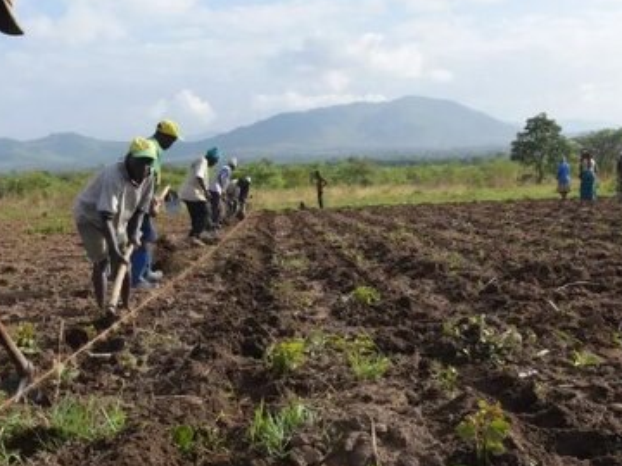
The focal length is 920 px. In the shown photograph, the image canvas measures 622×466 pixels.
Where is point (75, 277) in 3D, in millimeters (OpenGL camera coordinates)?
(-2950, -556, -11249)

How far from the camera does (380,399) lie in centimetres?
446

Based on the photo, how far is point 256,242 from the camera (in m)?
15.6

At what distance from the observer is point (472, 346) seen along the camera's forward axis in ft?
18.5

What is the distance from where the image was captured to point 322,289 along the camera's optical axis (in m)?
9.39

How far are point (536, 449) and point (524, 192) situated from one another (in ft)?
115

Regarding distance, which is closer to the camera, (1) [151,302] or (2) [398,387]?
(2) [398,387]

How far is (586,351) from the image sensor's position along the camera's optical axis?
18.4ft

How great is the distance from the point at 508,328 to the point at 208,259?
6.75 m

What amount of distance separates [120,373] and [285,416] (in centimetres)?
173

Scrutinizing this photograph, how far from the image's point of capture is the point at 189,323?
713 cm

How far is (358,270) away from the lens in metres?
10.6

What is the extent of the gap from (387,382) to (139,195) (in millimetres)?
3513

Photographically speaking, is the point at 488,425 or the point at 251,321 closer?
the point at 488,425

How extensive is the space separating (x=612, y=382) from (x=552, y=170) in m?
52.8

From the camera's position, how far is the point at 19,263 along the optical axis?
13.4m

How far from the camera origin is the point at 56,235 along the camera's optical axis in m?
20.5

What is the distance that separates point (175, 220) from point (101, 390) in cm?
2313

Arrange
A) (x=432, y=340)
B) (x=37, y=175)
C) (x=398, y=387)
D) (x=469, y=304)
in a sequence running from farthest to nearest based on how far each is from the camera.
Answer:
(x=37, y=175), (x=469, y=304), (x=432, y=340), (x=398, y=387)

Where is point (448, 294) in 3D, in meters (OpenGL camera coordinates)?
(1.23, -0.56, -8.55)

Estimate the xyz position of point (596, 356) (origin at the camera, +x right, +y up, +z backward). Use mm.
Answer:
(1606, -700, -5467)

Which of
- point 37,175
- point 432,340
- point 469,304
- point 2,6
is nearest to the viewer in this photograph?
point 2,6

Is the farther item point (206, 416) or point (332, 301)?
point (332, 301)
